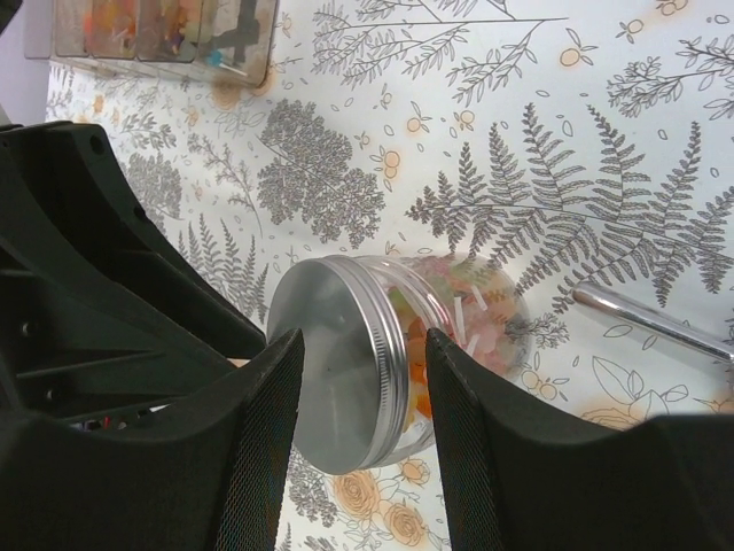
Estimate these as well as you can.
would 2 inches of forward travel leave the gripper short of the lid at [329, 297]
No.
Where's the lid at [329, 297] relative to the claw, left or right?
Going by the photo, left.
